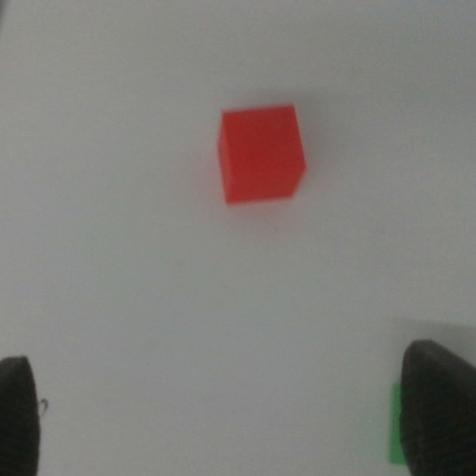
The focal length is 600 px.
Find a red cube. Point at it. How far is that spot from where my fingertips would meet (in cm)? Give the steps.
Where the fingertips would meet: at (224, 394), depth ≈ 11.9 cm
Red cube: at (261, 154), depth ≈ 38.5 cm
Ahead = object depth - fingertip depth = 38.5 - 11.9 = 26.6 cm
Right of the fingertips ≈ 3.2 cm
Down from the fingertips ≈ -8.5 cm
Straight-line distance = sqrt(ahead^2 + right^2 + down^2) = sqrt(26.6^2 + 3.2^2 + (-8.5)^2) = 28.1 cm
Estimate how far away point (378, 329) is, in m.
0.400
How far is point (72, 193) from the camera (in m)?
0.431
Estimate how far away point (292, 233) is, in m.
0.423
